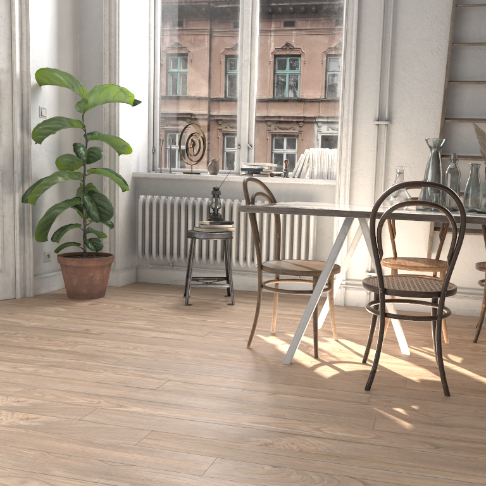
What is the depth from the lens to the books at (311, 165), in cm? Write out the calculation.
Edges: (314, 148), (310, 178)
True size parallel to the image plane ≈ 25.1 cm
Apparent size = √((314 - 310)² + (178 - 148)²) = 30 px
Focal length ≈ 560 px
Distance = focal length × true size / apparent size = 560 × 25.1 / 30 = 468.5 cm
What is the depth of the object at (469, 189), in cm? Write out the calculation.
Edges: (477, 163), (467, 211)
True size parallel to the image plane ≈ 26.3 cm
Apparent size = √((477 - 467)² + (211 - 163)²) = 49 px
Distance = focal length × true size / apparent size = 560 × 26.3 / 49 = 300.6 cm
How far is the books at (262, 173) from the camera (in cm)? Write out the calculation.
Edges: (240, 172), (272, 171)
True size parallel to the image plane ≈ 26.7 cm
Apparent size = √((272 - 240)² + (172 - 171)²) = 32 px
Distance = focal length × true size / apparent size = 560 × 26.7 / 32 = 467.2 cm
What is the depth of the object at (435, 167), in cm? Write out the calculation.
Edges: (435, 138), (432, 201)
True size parallel to the image plane ≈ 34.9 cm
Apparent size = √((435 - 432)² + (201 - 138)²) = 63 px
Distance = focal length × true size / apparent size = 560 × 34.9 / 63 = 310.2 cm
